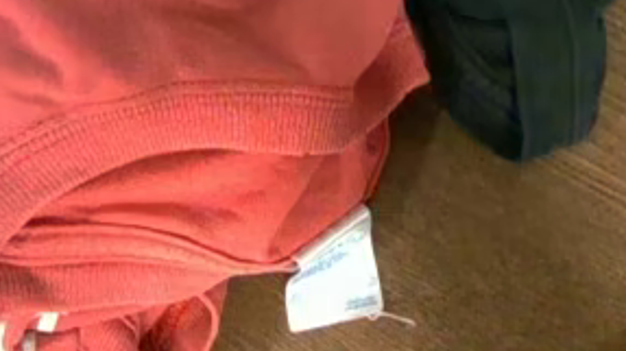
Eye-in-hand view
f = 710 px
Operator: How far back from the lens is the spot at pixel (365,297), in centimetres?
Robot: Roughly 23.2 cm.
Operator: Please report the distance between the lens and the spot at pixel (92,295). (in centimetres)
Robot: 20.1 cm or so.
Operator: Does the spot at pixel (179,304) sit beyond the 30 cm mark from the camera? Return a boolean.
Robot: False
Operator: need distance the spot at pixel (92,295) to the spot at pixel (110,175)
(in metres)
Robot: Roughly 0.034 m.
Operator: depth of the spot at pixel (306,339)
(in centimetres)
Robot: Around 23.6 cm.
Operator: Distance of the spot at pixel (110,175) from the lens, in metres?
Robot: Close to 0.200 m.
